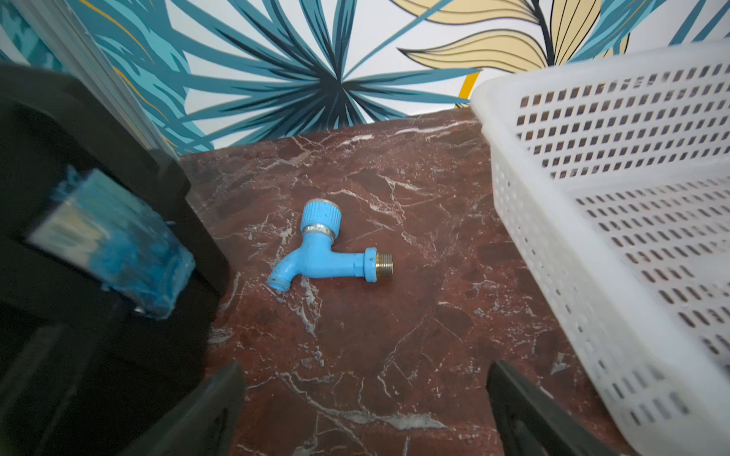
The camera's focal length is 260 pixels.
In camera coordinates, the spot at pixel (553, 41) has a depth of 38.6 cm.
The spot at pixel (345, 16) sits 33.9 cm from the camera.
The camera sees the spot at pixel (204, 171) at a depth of 37.3 cm.
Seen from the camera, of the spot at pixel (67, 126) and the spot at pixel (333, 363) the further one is the spot at pixel (333, 363).
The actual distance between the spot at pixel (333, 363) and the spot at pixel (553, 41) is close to 51.1 cm.
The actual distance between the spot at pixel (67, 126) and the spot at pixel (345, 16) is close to 32.8 cm.
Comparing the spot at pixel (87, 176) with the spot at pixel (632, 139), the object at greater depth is the spot at pixel (632, 139).
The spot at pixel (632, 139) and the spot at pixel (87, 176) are 40.0 cm apart.
